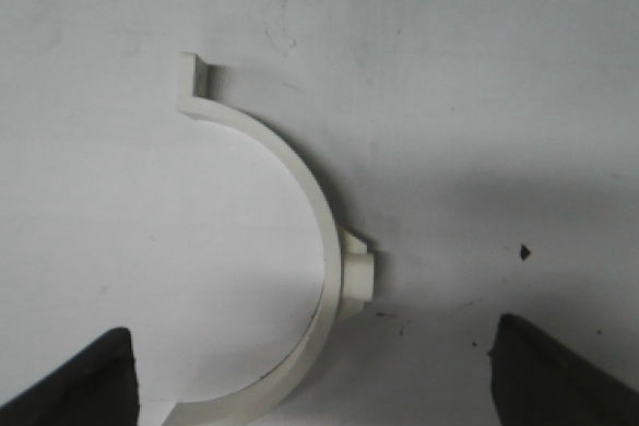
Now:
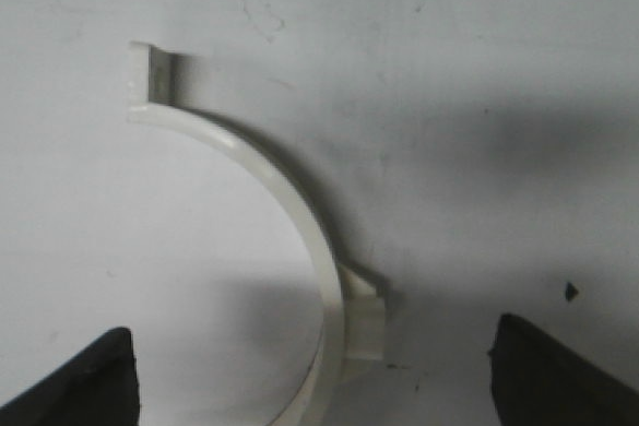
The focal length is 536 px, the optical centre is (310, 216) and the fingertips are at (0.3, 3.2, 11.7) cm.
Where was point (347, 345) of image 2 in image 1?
[343, 289]
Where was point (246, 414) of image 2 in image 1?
[260, 355]
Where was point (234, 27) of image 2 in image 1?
[257, 44]
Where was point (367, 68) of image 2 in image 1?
[359, 76]
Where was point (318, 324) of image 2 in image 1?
[321, 279]
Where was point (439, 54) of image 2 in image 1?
[415, 65]
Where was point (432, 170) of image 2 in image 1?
[411, 155]
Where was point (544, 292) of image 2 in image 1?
[503, 253]
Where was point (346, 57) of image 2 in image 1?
[343, 68]
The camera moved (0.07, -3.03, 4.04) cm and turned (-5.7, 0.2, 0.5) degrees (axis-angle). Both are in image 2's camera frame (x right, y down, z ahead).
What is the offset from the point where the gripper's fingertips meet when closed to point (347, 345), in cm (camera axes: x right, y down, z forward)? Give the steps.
In image 1: (343, 289)
Lens distortion: small
Corrected for the turn = (343, 289) rotated by (5.7, -0.2, -0.5) degrees = (341, 235)
Parallax in y = 235 - 345 = -110 px
Pixels from centre = 235 - 216 = 19 px
Depth = (focal length · move down - pixels from centre · move ahead) / parallax = (536 · (-3.03) - 19 · 4.04) / (-110) = (-1624.08 - 76.76) / (-110) = -1700.84 / (-110) = 15.5 cm
Right of the camera = (x - centre x) · depth / focal length = (347 - 310) · 15.5 / 536 = 1.1 cm
Down from the camera = (y - centre y) · depth / focal length = (345 - 216) · 15.5 / 536 = 3.7 cm
Offset = (right, down, depth) - fingertips = (1.1, 3.7, 15.5) - (0.3, 3.2, 11.7) = (0.8, 0.5, 3.8) cm
Between the fingers? no
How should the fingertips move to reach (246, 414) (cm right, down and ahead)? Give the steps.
In image 1: (260, 355)
Lens distortion: small
Corrected for the turn = (260, 355) rotated by (5.7, -0.2, -0.5) degrees = (260, 300)
Parallax in y = 300 - 414 = -114 px
Pixels from centre = 300 - 216 = 84 px
Depth = (focal length · move down - pixels from centre · move ahead) / parallax = (536 · (-3.03) - 84 · 4.04) / (-114) = (-1624.08 - 339.36) / (-114) = -1963.44 / (-114) = 17.2 cm
Right of the camera = (x - centre x) · depth / focal length = (246 - 310) · 17.2 / 536 = -2.1 cm
Down from the camera = (y - centre y) · depth / focal length = (414 - 216) · 17.2 / 536 = 6.4 cm
Offset = (right, down, depth) - fingertips = (-2.1, 6.4, 17.2) - (0.3, 3.2, 11.7) = (-2.4, 3.2, 5.5) cm
Between the fingers? no
